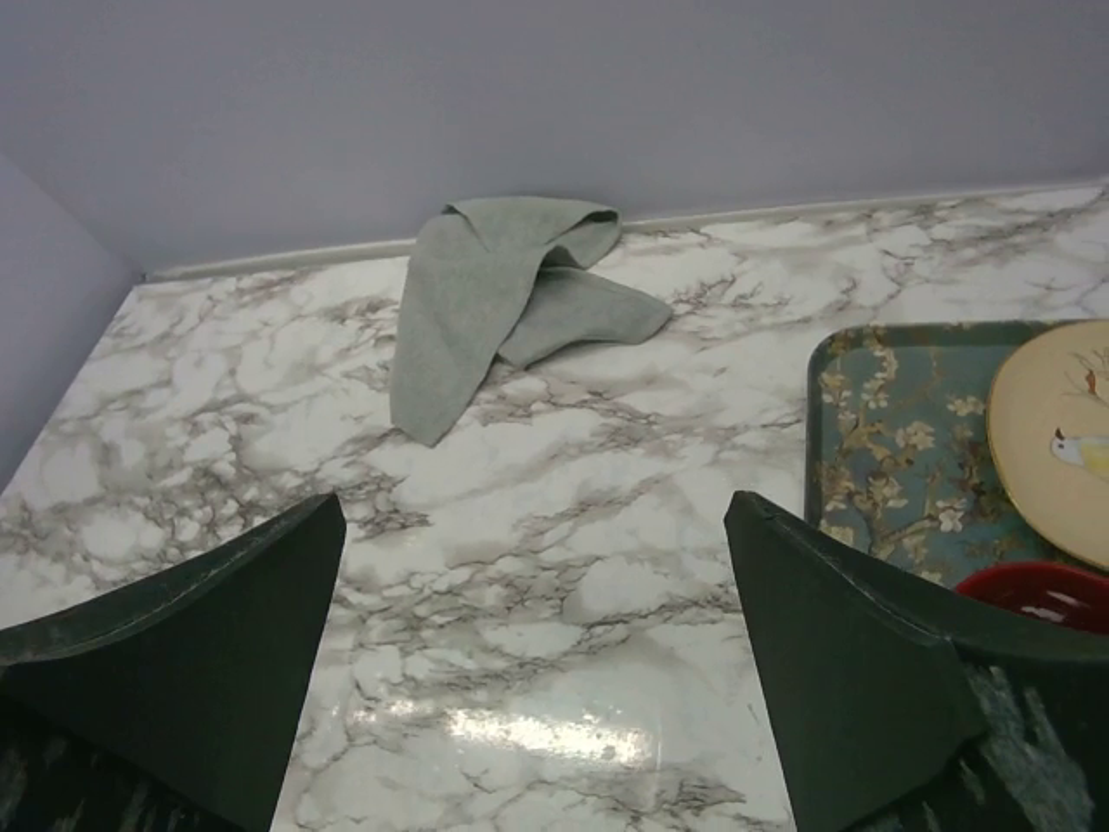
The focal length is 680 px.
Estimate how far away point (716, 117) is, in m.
0.600
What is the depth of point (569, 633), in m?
0.488
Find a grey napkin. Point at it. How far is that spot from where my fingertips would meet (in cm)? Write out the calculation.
Where the fingertips would meet: at (531, 509), depth: about 14.9 cm
Grey napkin: at (498, 281), depth: about 66.0 cm
Forward = object depth - fingertip depth = 66.0 - 14.9 = 51.1 cm
Right of the fingertips: about -5.3 cm
Down from the fingertips: about -15.3 cm
Total distance = sqrt(forward^2 + right^2 + down^2) = sqrt(51.1^2 + (-5.3)^2 + (-15.3)^2) = 53.6 cm
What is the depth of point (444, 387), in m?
0.648
